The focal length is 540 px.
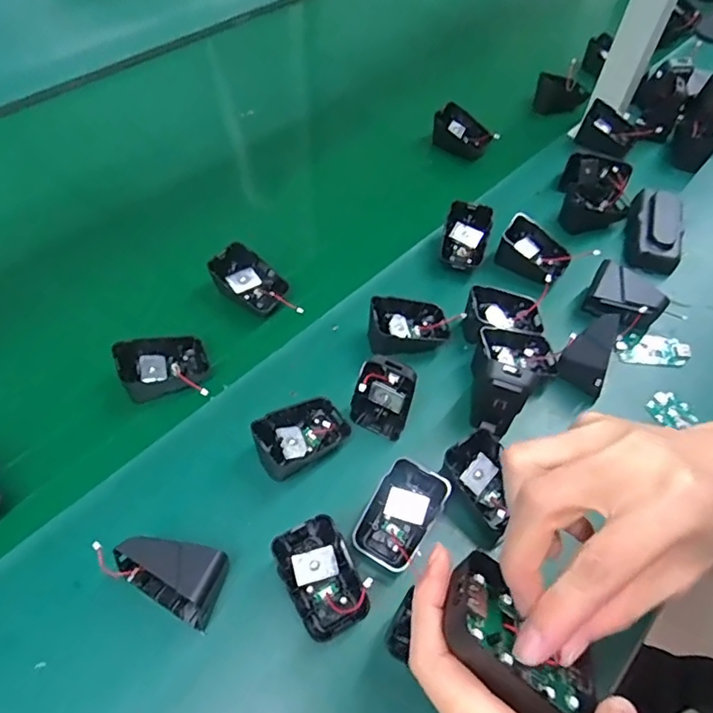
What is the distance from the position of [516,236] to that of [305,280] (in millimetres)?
887

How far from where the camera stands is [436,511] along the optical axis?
37.3cm

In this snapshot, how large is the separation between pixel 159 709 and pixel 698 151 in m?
0.798

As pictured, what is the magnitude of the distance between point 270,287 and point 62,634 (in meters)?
0.311

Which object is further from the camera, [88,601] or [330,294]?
[330,294]

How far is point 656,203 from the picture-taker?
581 millimetres

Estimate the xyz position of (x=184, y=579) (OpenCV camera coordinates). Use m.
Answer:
(-0.104, 0.135, 0.326)

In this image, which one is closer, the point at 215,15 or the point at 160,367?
the point at 160,367

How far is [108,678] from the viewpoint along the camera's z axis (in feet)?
1.075

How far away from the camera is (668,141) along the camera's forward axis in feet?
2.249

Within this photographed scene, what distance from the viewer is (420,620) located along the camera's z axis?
0.203 metres

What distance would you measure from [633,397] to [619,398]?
14mm

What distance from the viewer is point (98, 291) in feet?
1.630

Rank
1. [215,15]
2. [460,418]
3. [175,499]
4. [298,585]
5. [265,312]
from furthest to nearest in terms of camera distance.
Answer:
[215,15] > [265,312] > [460,418] > [175,499] > [298,585]

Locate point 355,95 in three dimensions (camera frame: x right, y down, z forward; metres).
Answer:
(-0.001, -0.526, 1.119)

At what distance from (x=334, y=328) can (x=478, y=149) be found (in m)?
0.322

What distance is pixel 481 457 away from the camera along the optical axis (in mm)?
399

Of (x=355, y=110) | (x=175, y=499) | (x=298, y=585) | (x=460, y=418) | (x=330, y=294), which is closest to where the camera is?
(x=298, y=585)

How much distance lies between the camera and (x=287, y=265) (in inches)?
53.15

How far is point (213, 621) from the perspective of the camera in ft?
1.144

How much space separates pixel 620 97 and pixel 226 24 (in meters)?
0.632

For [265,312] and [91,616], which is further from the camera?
[265,312]

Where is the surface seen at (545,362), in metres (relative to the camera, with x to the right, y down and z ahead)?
(0.163, 0.006, 0.464)
